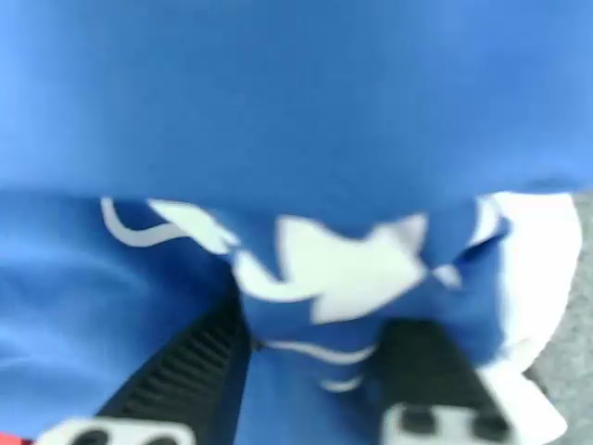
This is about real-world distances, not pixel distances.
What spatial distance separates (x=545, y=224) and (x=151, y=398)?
0.100m

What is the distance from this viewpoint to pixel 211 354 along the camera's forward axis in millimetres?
99

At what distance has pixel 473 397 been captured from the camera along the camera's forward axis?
0.083 meters

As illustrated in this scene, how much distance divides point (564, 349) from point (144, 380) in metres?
0.137

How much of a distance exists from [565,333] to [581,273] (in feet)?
0.071

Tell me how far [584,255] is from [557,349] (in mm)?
34

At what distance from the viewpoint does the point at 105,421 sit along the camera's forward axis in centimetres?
7.4

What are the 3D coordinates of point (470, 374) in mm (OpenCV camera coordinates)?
(37, 32, 90)

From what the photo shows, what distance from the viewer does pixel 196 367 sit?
9.4cm

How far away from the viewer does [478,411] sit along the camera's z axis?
3.11 inches

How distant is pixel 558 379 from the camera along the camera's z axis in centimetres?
14.7

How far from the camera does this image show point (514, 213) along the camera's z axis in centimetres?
10.4

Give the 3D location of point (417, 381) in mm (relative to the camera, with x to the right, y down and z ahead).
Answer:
(26, 33, 89)

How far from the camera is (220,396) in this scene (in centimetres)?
8.8

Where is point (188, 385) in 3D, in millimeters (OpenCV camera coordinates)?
(-23, 34, 89)

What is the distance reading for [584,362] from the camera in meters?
0.145
